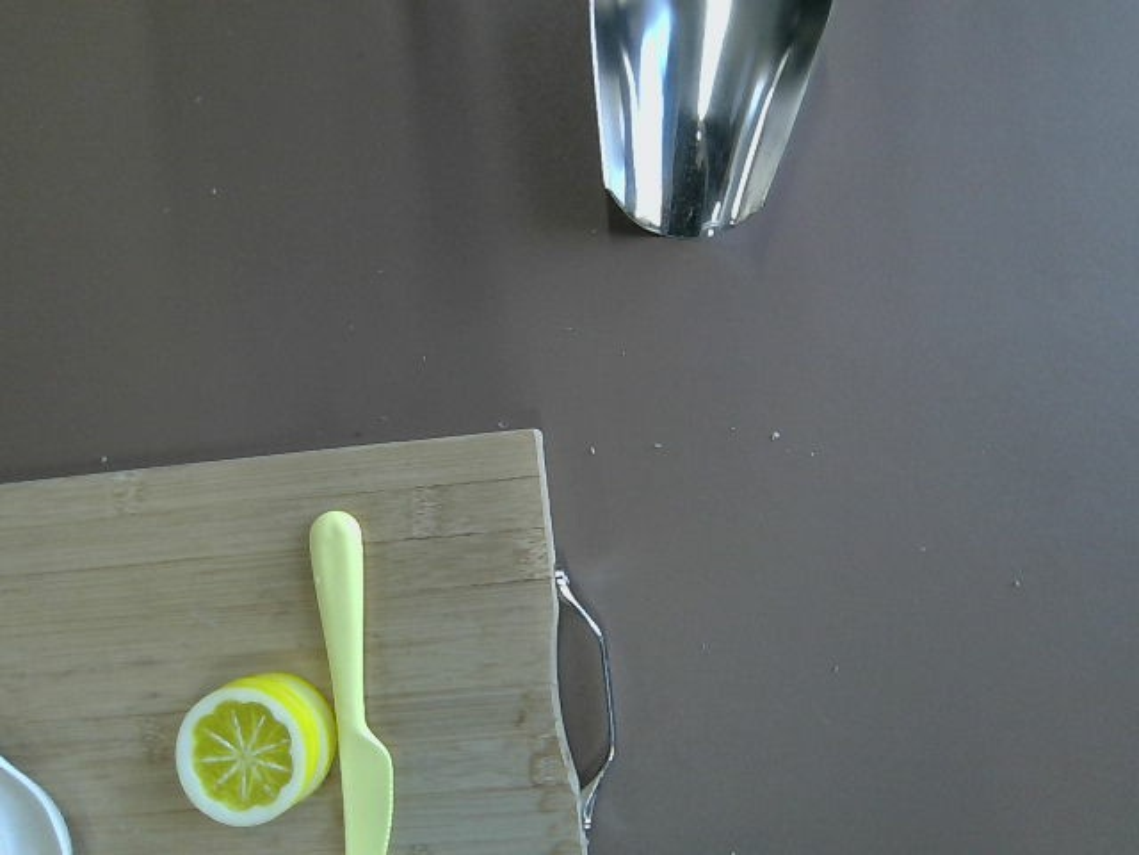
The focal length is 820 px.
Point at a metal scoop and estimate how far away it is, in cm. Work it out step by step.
Location: (698, 79)
Opposite edges: (598, 118), (792, 118)
Span in the image = 792 - 598 = 194 px
Actual span ~ 8.0 cm
Depth = focal length * actual span / span in the image = 820 * 8.0 / 194 = 33.8 cm
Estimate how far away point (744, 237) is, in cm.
36.4
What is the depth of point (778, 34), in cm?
33.3
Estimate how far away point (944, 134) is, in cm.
35.7
